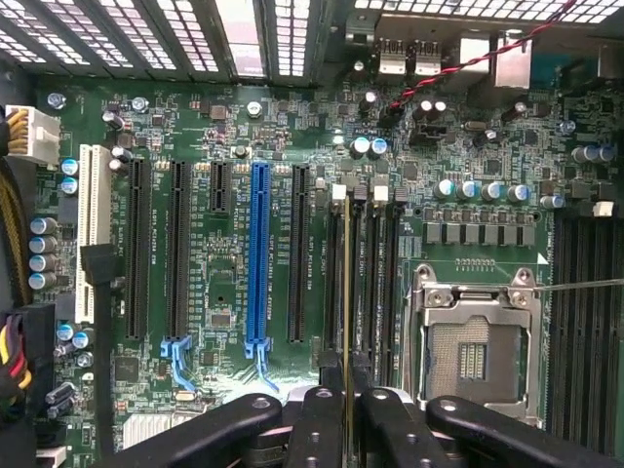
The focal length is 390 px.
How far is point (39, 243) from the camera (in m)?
0.19
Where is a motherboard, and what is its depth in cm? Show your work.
Pixel: (285, 226)
Endpoints: (33, 272), (559, 281)
Span in the image = √((559 − 33)² + (281 − 272)²) = 526 px
Physical span ≈ 27.6 cm
Depth = focal length × physical span ÷ span in the image = 390 × 27.6 ÷ 526 = 20.5 cm
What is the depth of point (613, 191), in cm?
20.8
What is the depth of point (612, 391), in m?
0.21
